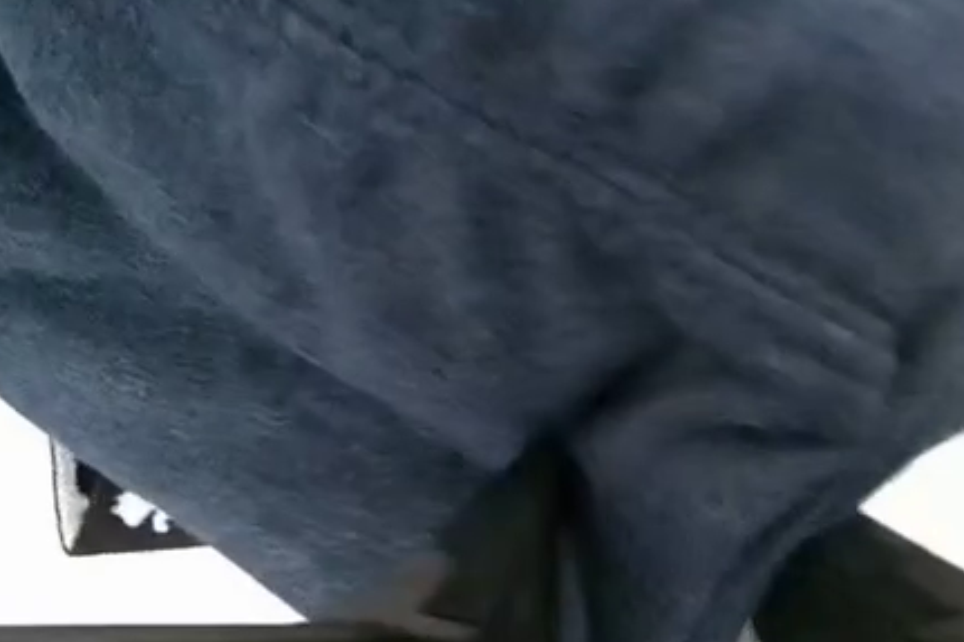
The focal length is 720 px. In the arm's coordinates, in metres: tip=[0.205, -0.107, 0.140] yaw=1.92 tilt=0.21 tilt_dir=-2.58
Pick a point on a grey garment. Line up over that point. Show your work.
Grey garment: at (350, 220)
Where the gripper would land: (647, 479)
Offset right in the picture ~ -0.039 m
Offset up in the picture ~ 0.038 m
Picture right, in the arm's axes = (cos(yaw), sin(yaw)) = (cos(1.92), sin(1.92)) = (-0.342, 0.940)
Picture up, in the arm's axes = (-sin(yaw), cos(yaw)) = (-0.940, -0.342)
Move = offset right * picture right + offset up * picture up = -0.039 * (-0.342, 0.940) + 0.038 * (-0.940, -0.342) = (-0.022, -0.050) m
Target = tip + move = (0.205, -0.107) + (-0.022, -0.050) = (0.183, -0.157) m
Length of the move = sqrt((-0.022)**2 + (-0.050)**2) = 0.055 m
Lined up before moving (within 0.02 m)? 0.055 >= 0.02, so no
